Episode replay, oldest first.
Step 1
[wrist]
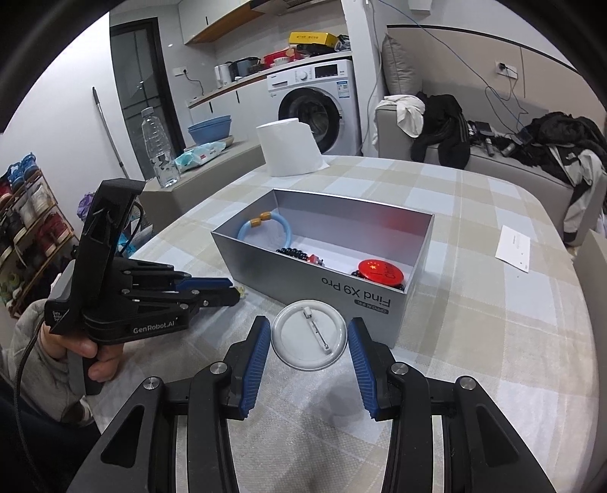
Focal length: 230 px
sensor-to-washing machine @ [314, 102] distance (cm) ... 118.1
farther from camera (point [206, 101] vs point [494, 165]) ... point [206, 101]
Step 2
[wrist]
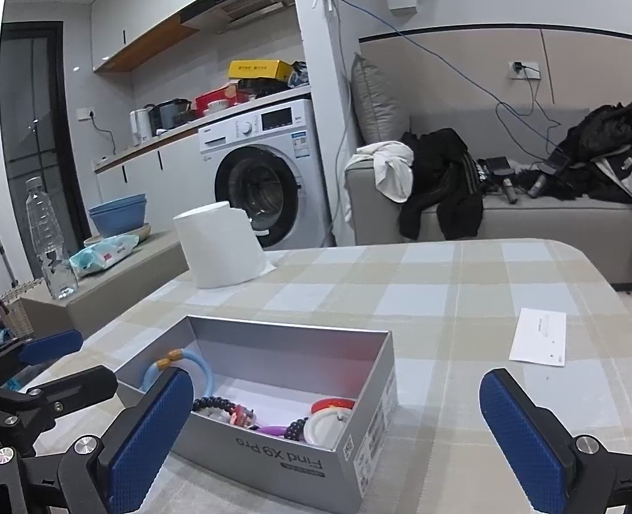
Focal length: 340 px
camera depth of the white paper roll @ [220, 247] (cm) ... 50.9
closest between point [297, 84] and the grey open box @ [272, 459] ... grey open box @ [272, 459]
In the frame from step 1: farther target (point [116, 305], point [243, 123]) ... point [243, 123]
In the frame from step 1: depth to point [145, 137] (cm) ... 40.0
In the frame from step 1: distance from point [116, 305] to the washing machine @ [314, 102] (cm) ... 147.8
